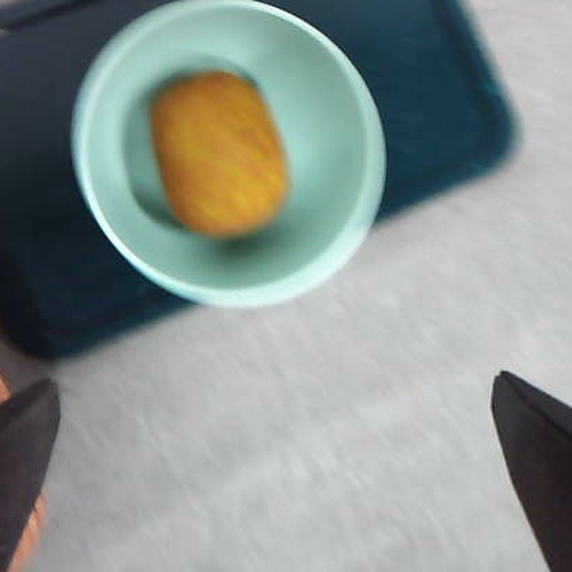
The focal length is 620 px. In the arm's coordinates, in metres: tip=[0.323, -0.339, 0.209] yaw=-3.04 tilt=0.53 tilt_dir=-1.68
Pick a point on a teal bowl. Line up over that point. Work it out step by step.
Teal bowl: pixel (326, 139)
Going straight down, the gripper lands at: (237, 362)
Gap right in the image ≈ 0.039 m
Gap up in the image ≈ 0.101 m
Image right, in the arm's axes = (cos(yaw), sin(yaw)) = (cos(-3.04), sin(-3.04)) = (-0.995, -0.101)
Image up, in the arm's axes = (-sin(yaw), cos(yaw)) = (0.101, -0.995)
Move = gap right × image right + gap up × image up = 0.039 × (-0.995, -0.101) + 0.101 × (0.101, -0.995) = (-0.029, -0.104) m
Goal = tip + move = (0.323, -0.339) + (-0.029, -0.104) = (0.294, -0.443) m
Length of the move = √((-0.029)² + (-0.104)²) = 0.108 m
Lined up before the move (within 0.02 m)? 0.108 ≥ 0.02, so no
